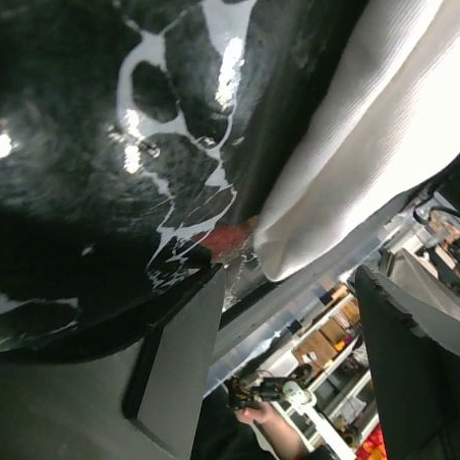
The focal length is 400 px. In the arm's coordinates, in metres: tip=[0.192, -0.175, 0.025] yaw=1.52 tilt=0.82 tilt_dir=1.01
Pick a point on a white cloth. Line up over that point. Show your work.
White cloth: pixel (446, 45)
Spot straight below the gripper: (251, 233)
Error right in the picture ≈ 0.043 m
Error up in the picture ≈ 0.084 m
Picture right, in the arm's axes = (cos(yaw), sin(yaw)) = (cos(1.52), sin(1.52)) = (0.051, 0.999)
Picture up, in the arm's axes = (-sin(yaw), cos(yaw)) = (-0.999, 0.051)
Move = error right × picture right + error up × picture up = 0.043 × (0.051, 0.999) + 0.084 × (-0.999, 0.051) = (-0.082, 0.047) m
New position = tip + move = (0.192, -0.175) + (-0.082, 0.047) = (0.110, -0.128) m
Length of the move = √((-0.082)² + 0.047²) = 0.095 m
Lined up before moving (within 0.02 m)? 0.095 ≥ 0.02, so no
